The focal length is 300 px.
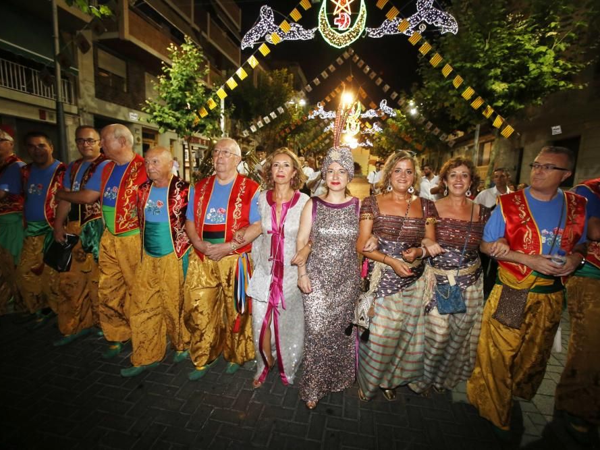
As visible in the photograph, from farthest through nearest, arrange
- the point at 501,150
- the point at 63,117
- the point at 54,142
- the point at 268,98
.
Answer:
the point at 268,98, the point at 501,150, the point at 54,142, the point at 63,117

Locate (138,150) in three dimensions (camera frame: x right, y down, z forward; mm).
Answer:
(-8953, -4130, 16931)

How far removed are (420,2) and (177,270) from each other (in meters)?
8.43

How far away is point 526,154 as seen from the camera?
13.7 metres

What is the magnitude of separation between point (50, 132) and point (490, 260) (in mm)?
16879

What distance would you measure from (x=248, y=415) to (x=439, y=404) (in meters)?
1.82

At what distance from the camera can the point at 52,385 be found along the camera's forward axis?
9.74 feet

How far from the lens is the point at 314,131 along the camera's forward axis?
40288 millimetres

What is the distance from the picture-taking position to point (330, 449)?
2.33 metres

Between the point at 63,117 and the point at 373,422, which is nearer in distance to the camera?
the point at 373,422

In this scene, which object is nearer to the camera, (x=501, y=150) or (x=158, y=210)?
(x=158, y=210)

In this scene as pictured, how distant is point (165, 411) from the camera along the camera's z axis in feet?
8.81

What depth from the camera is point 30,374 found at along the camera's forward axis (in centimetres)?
313

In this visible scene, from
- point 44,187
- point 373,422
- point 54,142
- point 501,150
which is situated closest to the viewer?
point 373,422

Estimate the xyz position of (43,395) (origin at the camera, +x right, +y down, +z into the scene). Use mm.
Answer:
(-2357, 1568, 2846)

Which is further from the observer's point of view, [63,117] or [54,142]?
[54,142]

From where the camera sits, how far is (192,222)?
3101mm

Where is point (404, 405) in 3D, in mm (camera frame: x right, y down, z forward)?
(1011, 1730, 2826)

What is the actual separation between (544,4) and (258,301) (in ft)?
38.9

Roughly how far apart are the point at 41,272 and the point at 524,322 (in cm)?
556

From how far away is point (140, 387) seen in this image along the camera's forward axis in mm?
2975

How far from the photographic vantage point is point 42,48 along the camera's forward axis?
1234cm

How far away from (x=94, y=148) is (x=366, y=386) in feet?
13.3
